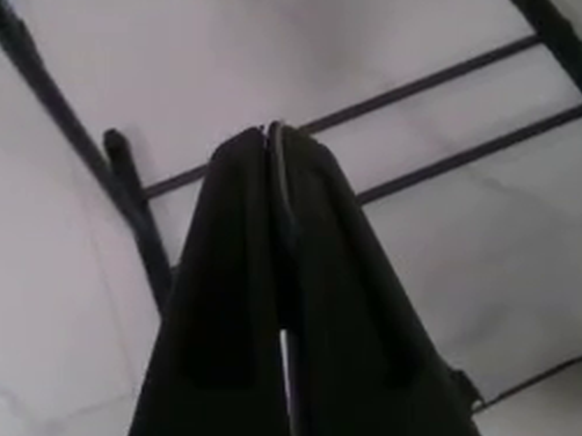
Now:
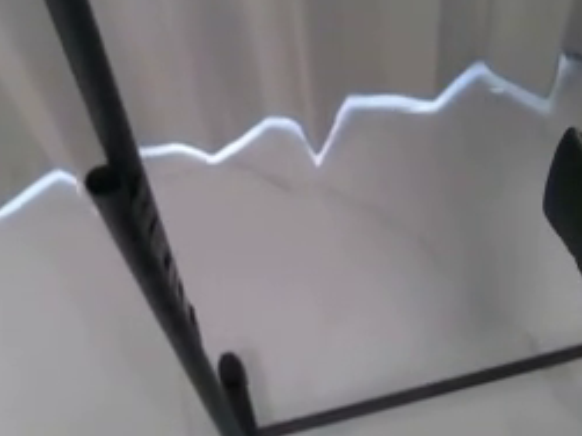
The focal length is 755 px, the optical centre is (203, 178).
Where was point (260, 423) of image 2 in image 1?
[145, 184]
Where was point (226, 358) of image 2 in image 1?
[109, 134]
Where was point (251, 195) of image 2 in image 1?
out of view
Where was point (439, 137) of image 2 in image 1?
out of view
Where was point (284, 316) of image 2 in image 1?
[161, 93]
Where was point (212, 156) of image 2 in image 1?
out of view
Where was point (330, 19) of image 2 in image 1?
out of view
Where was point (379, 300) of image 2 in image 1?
[247, 67]
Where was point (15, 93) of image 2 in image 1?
out of view
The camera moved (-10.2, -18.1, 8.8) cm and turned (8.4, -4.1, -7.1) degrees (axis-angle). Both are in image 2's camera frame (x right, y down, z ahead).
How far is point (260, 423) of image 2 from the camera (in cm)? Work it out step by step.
Same point in image 1: (145, 184)
Lens distortion: small
With the camera's turn undone = (145, 184) rotated by (-8.4, 4.1, 7.1) degrees = (192, 291)
Parallax in y = 291 - 423 = -132 px
Pixels from centre = 291 - 178 = 113 px
Depth = (focal length × move down - pixels from centre × move ahead) / parallax = (755 × (-18.1) - 113 × 8.8) / (-132) = (-13665.5 - 994.4) / (-132) = -14659.9 / (-132) = 111.1 cm
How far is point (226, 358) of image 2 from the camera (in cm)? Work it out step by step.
Same point in image 1: (109, 134)
Lens distortion: small
With the camera's turn undone = (109, 134) rotated by (-8.4, 4.1, 7.1) degrees = (163, 237)
Parallax in y = 237 - 358 = -121 px
Pixels from centre = 237 - 178 = 59 px
Depth = (focal length × move down - pixels from centre × move ahead) / parallax = (755 × (-18.1) - 59 × 8.8) / (-121) = (-13665.5 - 519.2) / (-121) = -14184.7 / (-121) = 117.2 cm
